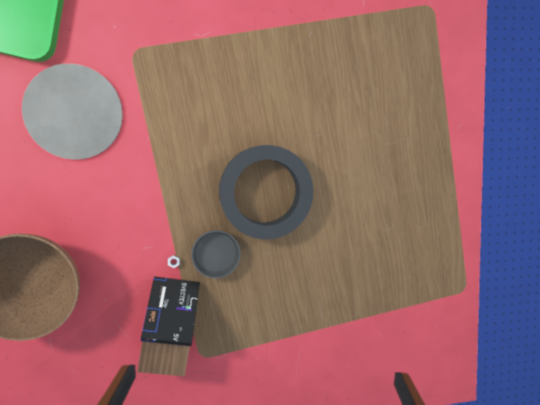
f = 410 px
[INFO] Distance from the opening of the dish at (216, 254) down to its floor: 11 mm
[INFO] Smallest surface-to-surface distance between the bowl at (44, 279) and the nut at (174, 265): 94 mm
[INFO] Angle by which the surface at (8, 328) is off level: 74 degrees
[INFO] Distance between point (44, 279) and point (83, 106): 198 mm
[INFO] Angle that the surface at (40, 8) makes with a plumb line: 90 degrees
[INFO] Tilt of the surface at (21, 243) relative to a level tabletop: 53 degrees
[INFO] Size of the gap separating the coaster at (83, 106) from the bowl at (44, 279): 87 mm
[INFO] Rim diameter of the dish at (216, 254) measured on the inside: 53 mm
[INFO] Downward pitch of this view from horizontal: 78 degrees
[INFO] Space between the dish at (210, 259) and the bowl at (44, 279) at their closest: 118 mm
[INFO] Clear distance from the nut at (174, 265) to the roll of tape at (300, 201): 73 mm
